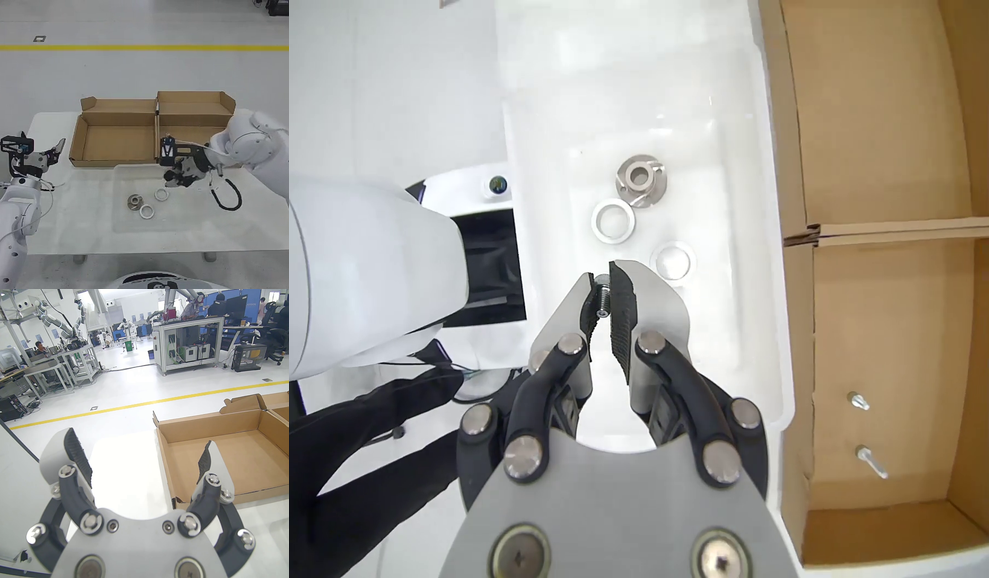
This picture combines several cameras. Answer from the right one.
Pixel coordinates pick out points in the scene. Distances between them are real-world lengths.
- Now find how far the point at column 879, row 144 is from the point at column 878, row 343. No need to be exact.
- approximately 204 millimeters
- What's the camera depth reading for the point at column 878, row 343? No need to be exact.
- approximately 260 millimeters
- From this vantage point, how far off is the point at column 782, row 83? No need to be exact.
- approximately 217 millimeters
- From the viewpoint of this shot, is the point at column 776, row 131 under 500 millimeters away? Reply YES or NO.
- YES
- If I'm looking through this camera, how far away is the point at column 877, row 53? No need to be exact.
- approximately 237 millimeters
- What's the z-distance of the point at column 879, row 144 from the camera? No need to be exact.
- approximately 244 millimeters
